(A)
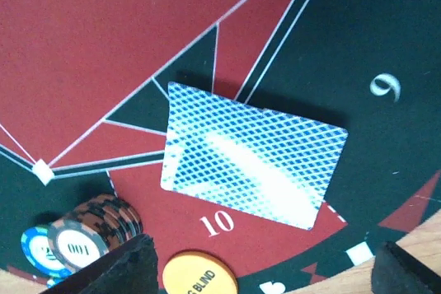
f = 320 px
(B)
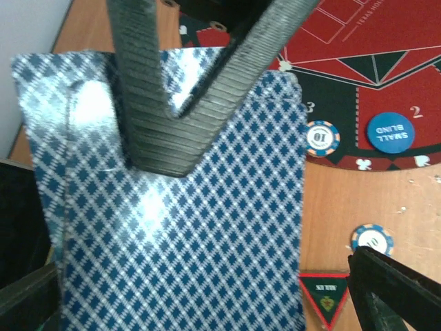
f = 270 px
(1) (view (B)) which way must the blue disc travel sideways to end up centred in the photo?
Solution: Left.
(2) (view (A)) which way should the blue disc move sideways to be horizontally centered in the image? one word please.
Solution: Right.
